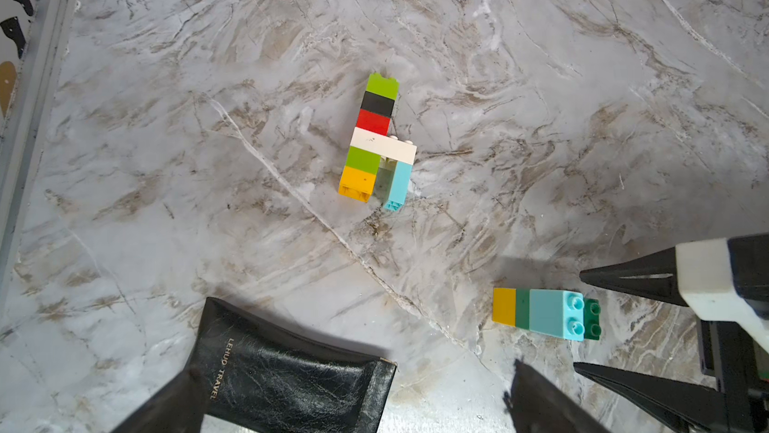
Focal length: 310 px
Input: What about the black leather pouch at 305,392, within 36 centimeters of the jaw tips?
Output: yes
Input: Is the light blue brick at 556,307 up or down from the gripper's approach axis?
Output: down
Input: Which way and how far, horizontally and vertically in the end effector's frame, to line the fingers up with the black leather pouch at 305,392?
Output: 4.5 centimeters to the left, 16.6 centimeters down
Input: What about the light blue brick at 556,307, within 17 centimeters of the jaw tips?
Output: no
